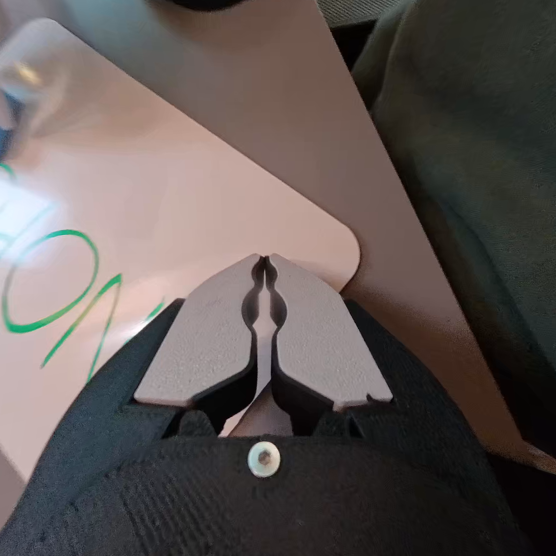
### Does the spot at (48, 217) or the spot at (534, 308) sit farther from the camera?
The spot at (48, 217)

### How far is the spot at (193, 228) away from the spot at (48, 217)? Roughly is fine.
Approximately 11 cm

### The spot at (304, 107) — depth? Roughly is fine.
Approximately 18 cm

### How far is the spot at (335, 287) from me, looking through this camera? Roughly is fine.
Approximately 16 cm

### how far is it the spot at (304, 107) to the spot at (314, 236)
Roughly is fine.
Approximately 9 cm

